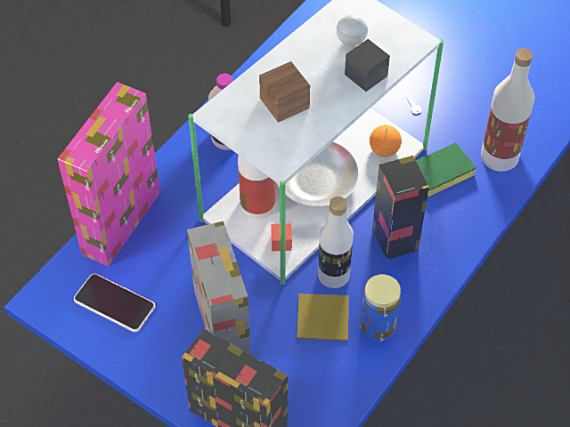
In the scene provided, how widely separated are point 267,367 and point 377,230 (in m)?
0.464

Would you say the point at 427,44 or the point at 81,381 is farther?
the point at 81,381

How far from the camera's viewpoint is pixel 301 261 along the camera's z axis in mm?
2263

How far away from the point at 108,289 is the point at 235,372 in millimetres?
412

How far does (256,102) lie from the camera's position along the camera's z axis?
6.847 ft

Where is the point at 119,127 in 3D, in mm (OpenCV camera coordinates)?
(-283, -147, 2077)

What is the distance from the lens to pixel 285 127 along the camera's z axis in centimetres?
205.6

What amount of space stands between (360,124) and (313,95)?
1.211ft

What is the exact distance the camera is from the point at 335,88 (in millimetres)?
2105

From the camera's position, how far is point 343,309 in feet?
7.257

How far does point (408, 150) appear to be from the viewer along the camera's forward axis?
2.411 m

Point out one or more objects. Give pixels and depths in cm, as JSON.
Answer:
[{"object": "box", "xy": [233, 385], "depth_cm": 190.9}]

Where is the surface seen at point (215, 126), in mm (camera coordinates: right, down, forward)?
(-117, -148, 2057)

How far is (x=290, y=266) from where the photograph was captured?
2.256 meters

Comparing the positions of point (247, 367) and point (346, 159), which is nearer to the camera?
point (247, 367)

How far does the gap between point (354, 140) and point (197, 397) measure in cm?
66.5

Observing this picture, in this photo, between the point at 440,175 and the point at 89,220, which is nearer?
the point at 89,220

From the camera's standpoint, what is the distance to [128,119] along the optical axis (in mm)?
2097
